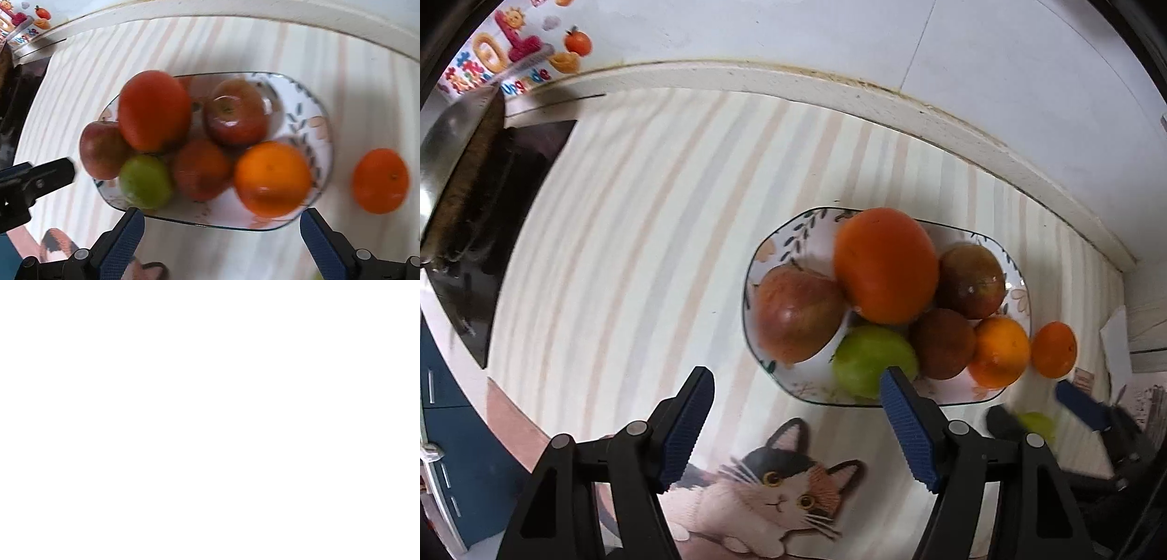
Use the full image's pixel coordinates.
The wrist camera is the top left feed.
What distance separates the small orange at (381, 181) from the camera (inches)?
~5.6 inches.
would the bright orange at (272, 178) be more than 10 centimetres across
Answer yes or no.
No.
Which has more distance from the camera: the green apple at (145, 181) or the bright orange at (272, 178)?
The green apple.
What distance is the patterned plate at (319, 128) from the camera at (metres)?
~0.187 metres.
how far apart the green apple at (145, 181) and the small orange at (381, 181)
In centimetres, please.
~20.7 centimetres.
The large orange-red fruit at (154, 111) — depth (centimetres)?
~17.4 centimetres.
